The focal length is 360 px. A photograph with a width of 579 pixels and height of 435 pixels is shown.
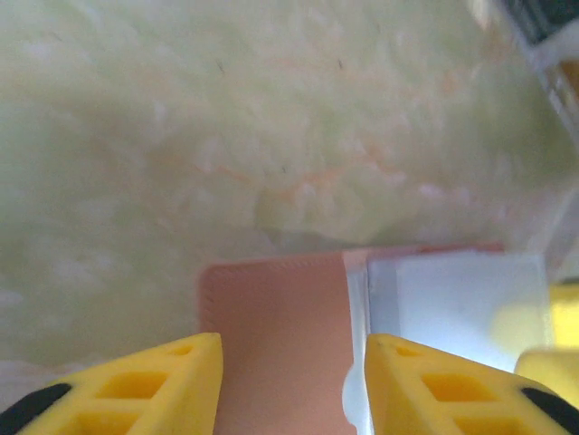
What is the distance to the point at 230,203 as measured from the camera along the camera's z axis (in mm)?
126

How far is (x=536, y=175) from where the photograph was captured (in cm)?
20.8

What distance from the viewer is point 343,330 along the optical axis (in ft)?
0.434

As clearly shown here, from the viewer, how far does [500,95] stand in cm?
19.8

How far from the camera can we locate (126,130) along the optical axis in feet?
0.369

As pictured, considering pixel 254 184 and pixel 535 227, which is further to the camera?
pixel 535 227

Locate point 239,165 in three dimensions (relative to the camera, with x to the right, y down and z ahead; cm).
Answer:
(-1.8, -1.9, 12.8)

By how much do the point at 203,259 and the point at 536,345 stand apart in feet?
0.405

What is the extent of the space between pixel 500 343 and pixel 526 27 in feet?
0.587

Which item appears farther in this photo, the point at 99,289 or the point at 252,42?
the point at 252,42

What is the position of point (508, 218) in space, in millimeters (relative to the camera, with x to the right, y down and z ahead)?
(121, 1, 194)

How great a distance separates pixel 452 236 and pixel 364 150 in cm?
6.5

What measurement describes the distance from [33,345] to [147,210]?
49mm

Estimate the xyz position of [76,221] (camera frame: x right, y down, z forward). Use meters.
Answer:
(-0.064, 0.001, 0.105)

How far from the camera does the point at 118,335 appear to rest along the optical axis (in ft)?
0.355

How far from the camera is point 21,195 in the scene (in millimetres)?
100

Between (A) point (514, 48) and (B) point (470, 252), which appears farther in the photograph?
(A) point (514, 48)

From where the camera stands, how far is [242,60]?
0.131 m

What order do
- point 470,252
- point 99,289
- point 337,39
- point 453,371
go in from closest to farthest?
1. point 453,371
2. point 99,289
3. point 337,39
4. point 470,252

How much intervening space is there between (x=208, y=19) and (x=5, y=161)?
80mm

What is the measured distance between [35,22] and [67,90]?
2.1cm

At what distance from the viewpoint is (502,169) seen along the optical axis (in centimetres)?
19.4

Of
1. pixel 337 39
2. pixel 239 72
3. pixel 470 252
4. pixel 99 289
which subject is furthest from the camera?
pixel 470 252
